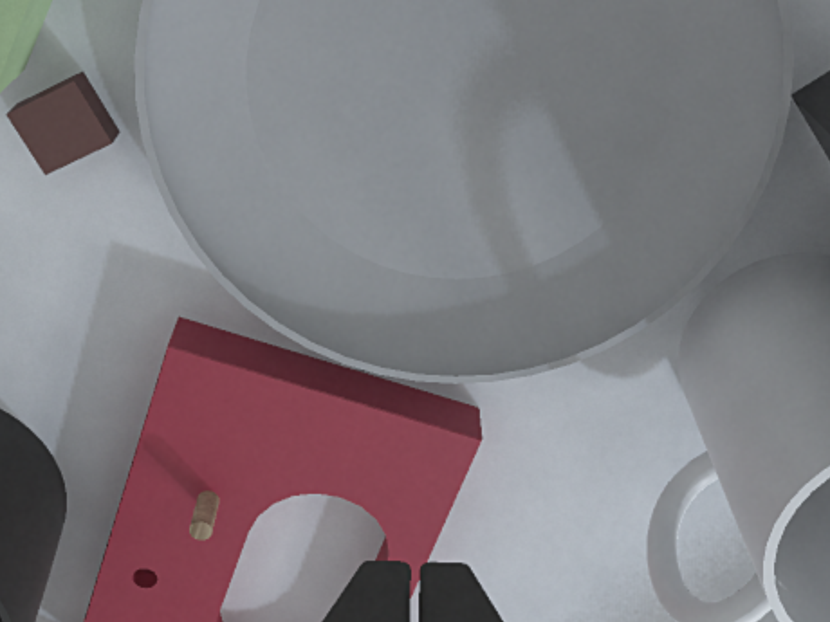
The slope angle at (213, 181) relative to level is 22°.
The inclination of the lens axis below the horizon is 63°.
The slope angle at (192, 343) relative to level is 89°.
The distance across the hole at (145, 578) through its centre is 0.9 cm.
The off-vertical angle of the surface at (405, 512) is 90°.
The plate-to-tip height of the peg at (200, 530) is 1.8 cm.
